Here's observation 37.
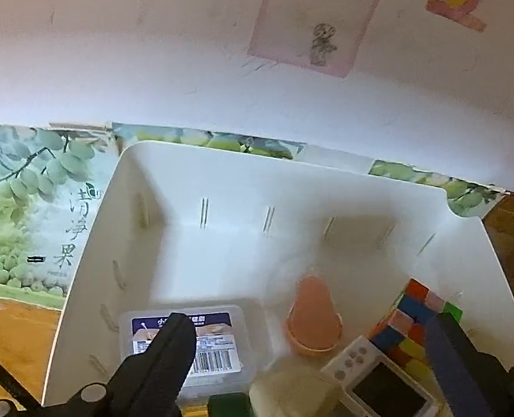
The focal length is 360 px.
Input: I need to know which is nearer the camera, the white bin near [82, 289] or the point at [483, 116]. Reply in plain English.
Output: The white bin near [82, 289] is closer to the camera.
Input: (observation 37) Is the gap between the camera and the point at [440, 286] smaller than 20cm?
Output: No.
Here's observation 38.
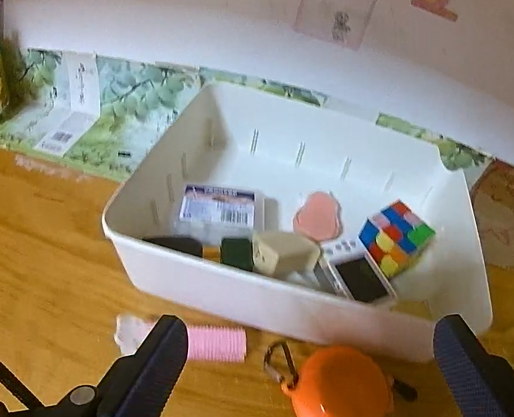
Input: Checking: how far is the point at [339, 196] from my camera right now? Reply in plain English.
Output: 41.8cm from the camera.
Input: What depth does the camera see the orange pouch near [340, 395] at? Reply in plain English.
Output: 21.8cm, roughly.
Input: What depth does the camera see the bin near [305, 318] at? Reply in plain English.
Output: 25.5cm from the camera.
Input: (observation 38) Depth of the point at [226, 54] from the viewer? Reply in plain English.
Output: I'd estimate 37.5cm.
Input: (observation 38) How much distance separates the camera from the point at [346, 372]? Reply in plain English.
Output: It's about 23.1cm away.
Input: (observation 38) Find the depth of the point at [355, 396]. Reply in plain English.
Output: Depth: 22.0cm.
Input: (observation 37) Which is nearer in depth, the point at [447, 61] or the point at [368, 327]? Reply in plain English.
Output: The point at [447, 61] is closest.
